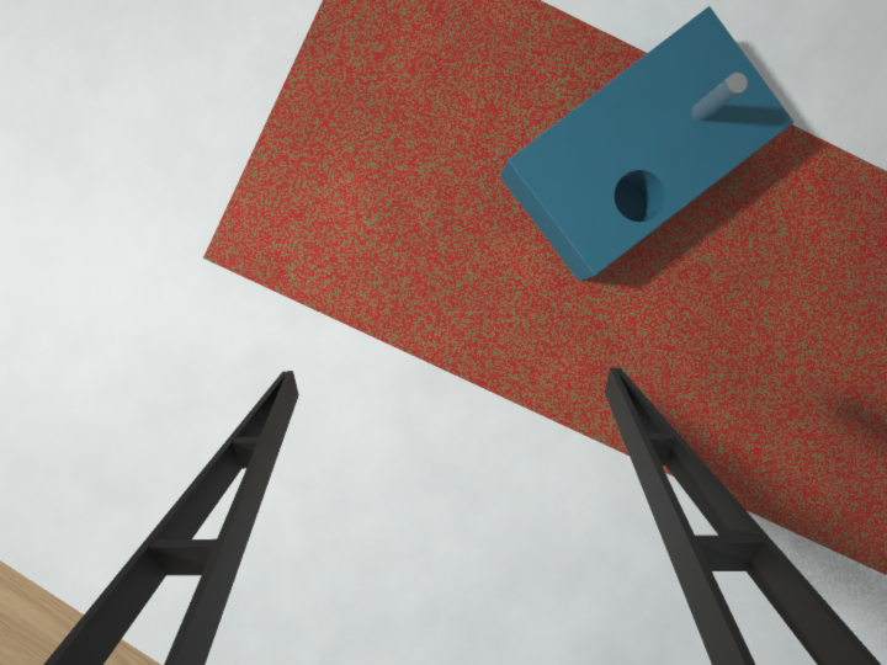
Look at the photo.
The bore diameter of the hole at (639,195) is 1 in.
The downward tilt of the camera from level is 88 degrees.
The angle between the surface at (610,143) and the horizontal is 0 degrees.
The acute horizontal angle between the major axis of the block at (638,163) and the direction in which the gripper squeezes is 37 degrees.
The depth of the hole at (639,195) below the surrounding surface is 1 in.
